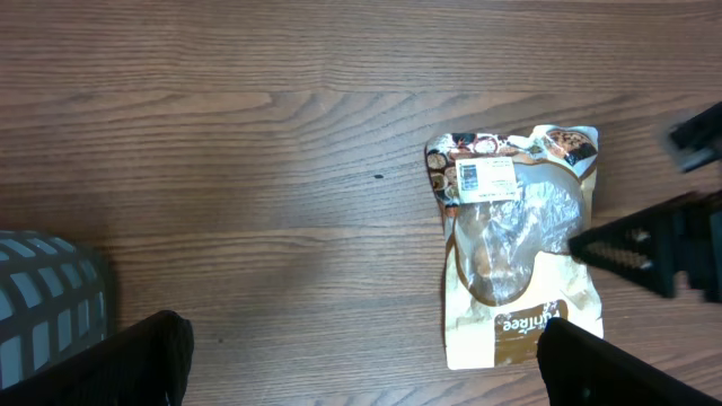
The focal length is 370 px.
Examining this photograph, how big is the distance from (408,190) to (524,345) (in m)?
0.200

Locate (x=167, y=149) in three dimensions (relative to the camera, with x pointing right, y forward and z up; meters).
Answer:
(-0.169, 0.315, 0.047)

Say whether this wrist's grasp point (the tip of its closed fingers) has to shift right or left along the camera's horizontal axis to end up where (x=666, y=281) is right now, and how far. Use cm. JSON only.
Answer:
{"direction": "right", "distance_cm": 21.5}

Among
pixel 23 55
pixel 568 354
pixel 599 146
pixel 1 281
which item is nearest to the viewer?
pixel 568 354

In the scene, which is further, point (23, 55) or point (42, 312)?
point (23, 55)

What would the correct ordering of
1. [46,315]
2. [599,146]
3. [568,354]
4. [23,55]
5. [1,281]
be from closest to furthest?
1. [568,354]
2. [1,281]
3. [46,315]
4. [23,55]
5. [599,146]

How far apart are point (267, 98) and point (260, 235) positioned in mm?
122

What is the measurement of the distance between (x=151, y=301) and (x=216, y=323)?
5.7cm

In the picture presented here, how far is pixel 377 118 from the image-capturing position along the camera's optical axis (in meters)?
0.342

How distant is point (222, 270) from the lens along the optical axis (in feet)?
1.065

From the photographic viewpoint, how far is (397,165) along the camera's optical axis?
1.136 feet

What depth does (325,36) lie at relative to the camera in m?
0.333

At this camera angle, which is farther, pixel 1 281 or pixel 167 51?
pixel 167 51

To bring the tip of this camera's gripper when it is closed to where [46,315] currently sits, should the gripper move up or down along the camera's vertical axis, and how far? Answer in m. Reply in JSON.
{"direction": "down", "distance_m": 0.031}

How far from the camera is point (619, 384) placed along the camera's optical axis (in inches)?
2.64

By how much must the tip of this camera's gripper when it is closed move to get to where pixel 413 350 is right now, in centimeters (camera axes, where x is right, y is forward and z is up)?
(4.9, 25.9, -10.8)

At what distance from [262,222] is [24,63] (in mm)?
230

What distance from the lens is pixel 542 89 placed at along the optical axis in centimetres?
36.7

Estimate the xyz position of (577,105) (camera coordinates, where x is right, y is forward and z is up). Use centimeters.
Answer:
(21.9, 37.3, 10.2)

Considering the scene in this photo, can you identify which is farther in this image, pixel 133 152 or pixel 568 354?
pixel 133 152

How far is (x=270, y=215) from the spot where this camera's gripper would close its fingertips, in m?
0.250

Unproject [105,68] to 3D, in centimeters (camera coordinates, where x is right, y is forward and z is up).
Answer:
(-21.8, 30.6, 11.5)

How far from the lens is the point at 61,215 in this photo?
303 mm

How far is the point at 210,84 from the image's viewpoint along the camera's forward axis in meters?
0.319

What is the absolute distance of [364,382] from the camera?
1.140 ft

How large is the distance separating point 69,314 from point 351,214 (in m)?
0.217

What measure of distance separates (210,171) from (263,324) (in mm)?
144
